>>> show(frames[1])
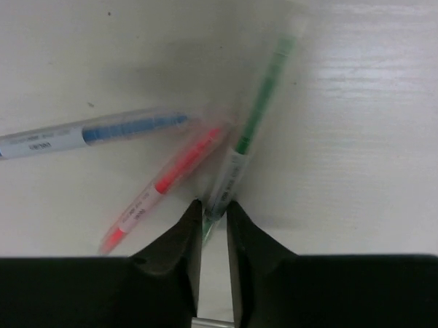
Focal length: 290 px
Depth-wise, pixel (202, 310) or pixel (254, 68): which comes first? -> pixel (254, 68)
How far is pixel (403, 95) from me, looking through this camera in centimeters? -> 9.2
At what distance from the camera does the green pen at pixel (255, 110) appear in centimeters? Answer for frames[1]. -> 10.3
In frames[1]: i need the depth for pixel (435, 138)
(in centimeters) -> 10.1
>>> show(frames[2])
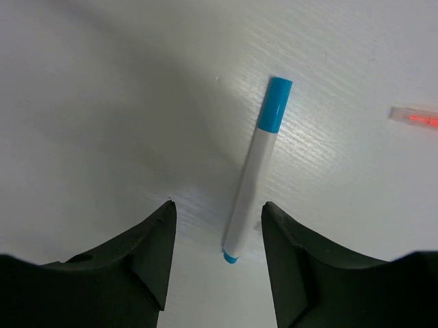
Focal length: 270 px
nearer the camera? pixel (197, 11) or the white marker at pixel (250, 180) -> pixel (197, 11)
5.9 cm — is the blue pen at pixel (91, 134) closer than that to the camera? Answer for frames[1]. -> No.
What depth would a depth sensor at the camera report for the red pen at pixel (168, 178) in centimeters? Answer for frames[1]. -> 13.6
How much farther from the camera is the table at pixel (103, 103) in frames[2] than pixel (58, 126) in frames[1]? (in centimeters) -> 2.8
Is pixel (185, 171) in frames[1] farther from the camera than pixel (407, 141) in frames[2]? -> No.
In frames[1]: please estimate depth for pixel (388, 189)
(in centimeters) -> 12.1
